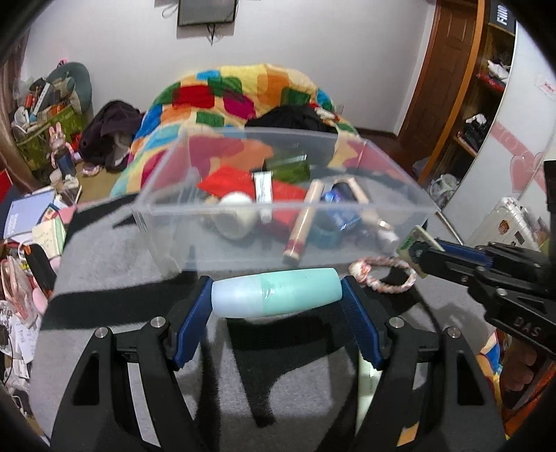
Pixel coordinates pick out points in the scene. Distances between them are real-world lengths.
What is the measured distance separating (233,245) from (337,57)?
1961 mm

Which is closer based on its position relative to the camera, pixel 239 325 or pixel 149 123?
pixel 239 325

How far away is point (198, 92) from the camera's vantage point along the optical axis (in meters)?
0.632

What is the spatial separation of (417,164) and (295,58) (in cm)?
138.3

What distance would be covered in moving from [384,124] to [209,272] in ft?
8.444

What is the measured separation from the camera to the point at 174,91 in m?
0.608

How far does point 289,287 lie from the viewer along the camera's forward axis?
4.11 inches

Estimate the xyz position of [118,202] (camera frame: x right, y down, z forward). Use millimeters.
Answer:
(-217, -29, 229)

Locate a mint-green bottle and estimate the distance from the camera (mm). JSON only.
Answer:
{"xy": [276, 296], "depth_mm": 101}

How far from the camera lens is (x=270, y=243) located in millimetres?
161

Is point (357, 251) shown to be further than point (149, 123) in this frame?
No

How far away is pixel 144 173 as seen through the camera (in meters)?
0.373

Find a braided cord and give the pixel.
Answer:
(386,275)

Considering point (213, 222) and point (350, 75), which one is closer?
point (213, 222)

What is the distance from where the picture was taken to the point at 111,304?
13.1 cm

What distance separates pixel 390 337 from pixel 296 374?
3.37 inches

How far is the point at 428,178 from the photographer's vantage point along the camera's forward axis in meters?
1.241

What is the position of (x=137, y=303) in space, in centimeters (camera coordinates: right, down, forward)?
(-11.7, 6.6, 14.0)

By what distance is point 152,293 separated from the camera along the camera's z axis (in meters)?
0.150
